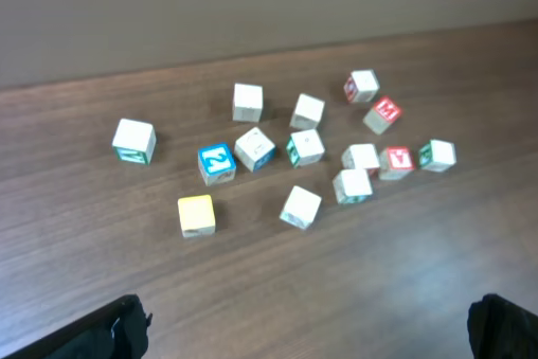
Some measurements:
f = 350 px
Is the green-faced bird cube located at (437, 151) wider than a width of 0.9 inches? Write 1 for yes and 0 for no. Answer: 1
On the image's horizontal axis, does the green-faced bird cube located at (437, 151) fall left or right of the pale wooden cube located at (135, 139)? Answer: right
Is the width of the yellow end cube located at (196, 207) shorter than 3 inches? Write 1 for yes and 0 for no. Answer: 1
